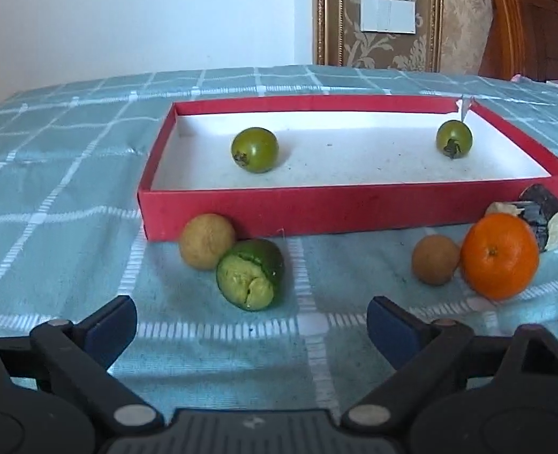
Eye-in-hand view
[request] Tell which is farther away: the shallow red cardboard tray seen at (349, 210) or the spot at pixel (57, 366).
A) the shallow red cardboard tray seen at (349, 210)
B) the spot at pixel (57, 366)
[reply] A
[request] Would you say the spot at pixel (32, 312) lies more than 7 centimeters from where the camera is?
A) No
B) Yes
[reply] B
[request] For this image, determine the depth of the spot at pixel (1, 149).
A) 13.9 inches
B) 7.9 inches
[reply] A
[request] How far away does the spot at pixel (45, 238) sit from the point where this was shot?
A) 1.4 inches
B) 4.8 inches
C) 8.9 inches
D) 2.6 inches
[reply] C
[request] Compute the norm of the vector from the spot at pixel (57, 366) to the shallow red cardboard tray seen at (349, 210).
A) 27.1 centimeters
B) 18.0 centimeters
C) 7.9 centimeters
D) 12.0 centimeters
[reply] B
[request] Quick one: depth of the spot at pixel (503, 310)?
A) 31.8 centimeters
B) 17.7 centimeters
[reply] B
